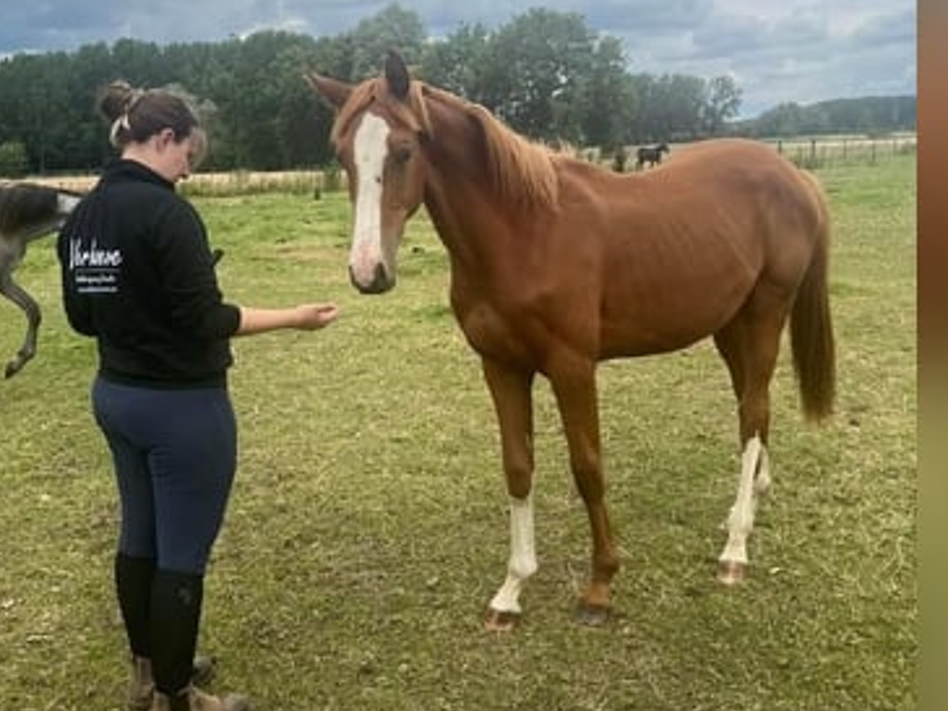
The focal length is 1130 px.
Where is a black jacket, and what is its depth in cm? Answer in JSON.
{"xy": [147, 282], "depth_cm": 277.2}
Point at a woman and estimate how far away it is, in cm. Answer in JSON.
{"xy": [160, 394], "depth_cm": 285.6}
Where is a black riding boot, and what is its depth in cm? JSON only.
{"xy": [181, 665], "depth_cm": 302.1}
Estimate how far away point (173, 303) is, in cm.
278.0
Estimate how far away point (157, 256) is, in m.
2.753
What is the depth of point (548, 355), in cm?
350.3
